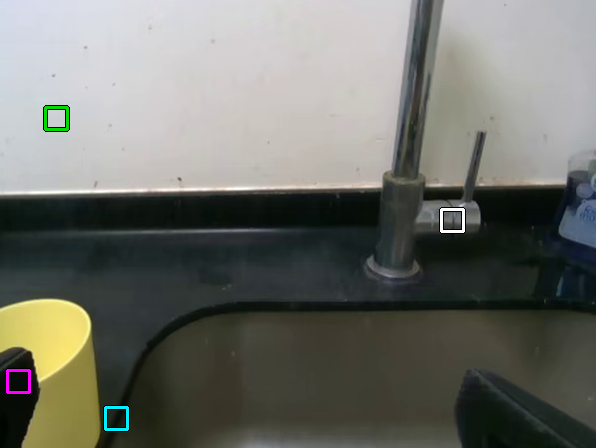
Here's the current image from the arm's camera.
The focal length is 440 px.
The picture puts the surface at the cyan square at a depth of 26.1 centimetres.
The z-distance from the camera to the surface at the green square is 44.0 centimetres.
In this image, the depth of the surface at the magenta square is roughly 8.4 centimetres.
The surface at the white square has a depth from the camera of 39.7 centimetres.
